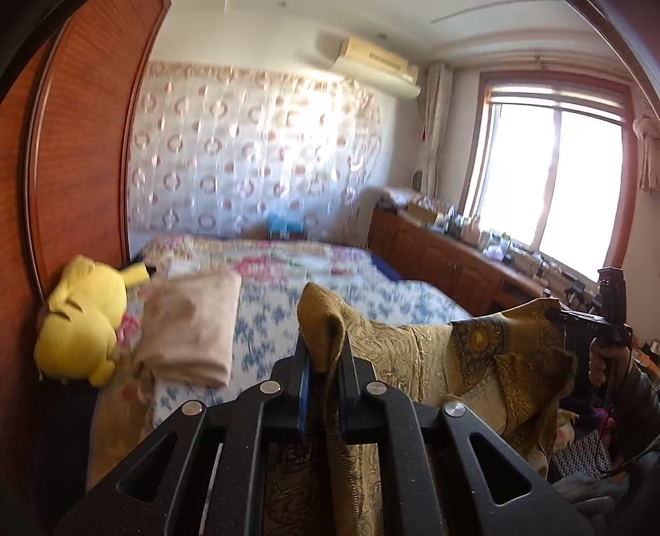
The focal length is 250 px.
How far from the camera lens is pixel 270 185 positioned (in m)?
1.95

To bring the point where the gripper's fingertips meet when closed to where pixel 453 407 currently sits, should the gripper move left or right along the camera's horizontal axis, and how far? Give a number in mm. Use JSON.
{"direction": "right", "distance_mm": 39}

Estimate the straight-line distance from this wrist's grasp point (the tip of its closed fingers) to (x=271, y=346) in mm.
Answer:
249

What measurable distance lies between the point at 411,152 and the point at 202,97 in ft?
6.50

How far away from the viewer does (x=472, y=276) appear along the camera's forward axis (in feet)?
4.70

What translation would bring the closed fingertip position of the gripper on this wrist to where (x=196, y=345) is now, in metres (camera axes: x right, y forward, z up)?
(-0.160, 0.154, -0.050)

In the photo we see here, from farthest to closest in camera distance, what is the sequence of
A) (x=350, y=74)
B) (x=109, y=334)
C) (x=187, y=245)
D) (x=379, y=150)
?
(x=379, y=150) > (x=350, y=74) > (x=187, y=245) > (x=109, y=334)

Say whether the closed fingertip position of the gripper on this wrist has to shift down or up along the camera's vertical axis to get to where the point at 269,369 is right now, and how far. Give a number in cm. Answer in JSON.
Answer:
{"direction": "down", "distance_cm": 8.5}

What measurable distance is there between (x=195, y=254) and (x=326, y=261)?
71.3 centimetres

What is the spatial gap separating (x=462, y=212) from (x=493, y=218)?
29.5 centimetres

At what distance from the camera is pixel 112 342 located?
0.46 m

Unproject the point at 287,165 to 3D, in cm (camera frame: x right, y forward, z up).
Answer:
(-29.5, 192.7, 91.7)

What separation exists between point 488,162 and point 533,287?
1170mm

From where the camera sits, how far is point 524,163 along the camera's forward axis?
1322 millimetres

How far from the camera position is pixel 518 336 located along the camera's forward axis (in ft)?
0.56

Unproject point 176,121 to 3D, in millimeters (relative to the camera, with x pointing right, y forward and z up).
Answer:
(-1112, 1415, 1190)

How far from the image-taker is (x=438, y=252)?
169.6cm

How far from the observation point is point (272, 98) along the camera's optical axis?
1.61 meters

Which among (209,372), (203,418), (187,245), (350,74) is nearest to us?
(203,418)

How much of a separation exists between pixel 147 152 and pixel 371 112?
1.91m

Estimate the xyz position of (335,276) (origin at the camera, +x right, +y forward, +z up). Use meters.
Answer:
(0.061, 1.283, 0.008)

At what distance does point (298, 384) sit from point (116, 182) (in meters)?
1.20

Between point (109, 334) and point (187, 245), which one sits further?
point (187, 245)

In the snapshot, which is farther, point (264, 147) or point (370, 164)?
point (370, 164)

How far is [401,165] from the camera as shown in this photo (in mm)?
2259

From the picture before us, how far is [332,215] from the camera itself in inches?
88.16

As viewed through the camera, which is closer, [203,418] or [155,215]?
[203,418]
